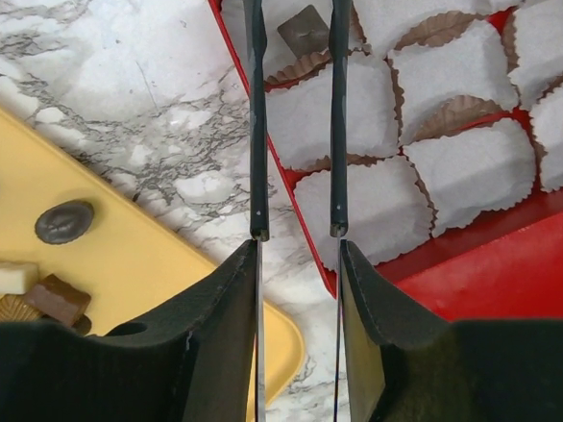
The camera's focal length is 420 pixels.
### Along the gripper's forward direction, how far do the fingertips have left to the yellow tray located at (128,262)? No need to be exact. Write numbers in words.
three inches

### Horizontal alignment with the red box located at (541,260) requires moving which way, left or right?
right

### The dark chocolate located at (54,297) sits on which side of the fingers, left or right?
left

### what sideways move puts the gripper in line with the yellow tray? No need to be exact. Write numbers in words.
five inches to the left

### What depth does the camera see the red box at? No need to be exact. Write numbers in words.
thirteen inches

